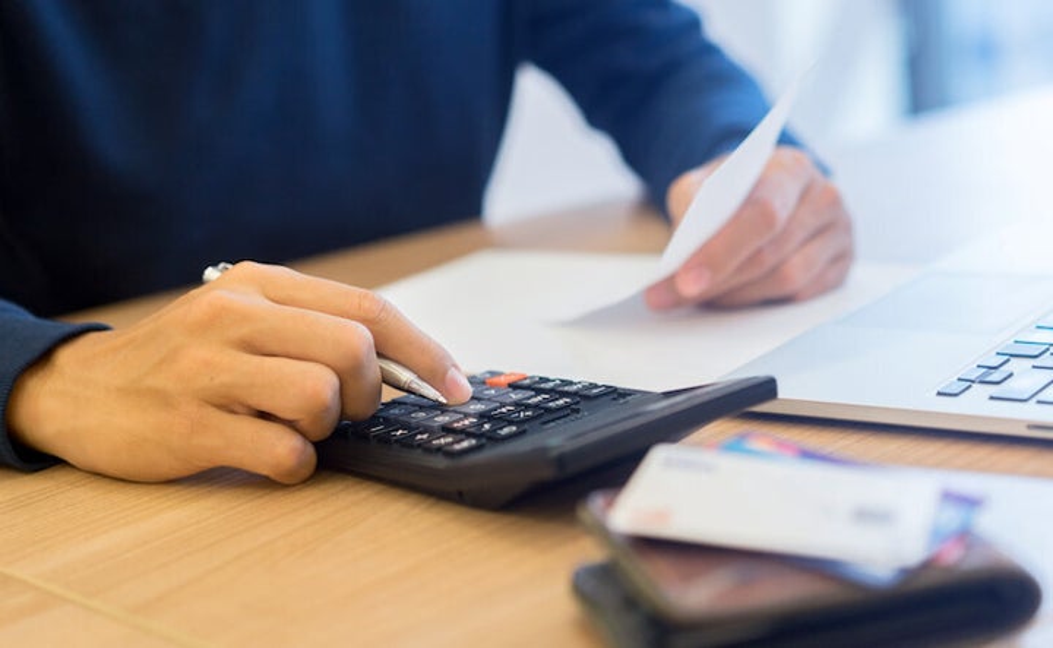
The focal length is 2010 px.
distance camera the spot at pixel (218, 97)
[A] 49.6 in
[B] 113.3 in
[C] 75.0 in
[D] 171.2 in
A
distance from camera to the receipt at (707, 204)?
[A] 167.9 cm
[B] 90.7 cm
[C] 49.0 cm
B
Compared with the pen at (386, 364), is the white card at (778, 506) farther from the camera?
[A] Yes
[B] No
B
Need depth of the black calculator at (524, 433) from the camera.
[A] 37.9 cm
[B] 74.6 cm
B
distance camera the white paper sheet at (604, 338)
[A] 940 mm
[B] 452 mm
A
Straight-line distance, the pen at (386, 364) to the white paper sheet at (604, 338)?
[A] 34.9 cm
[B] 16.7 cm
B
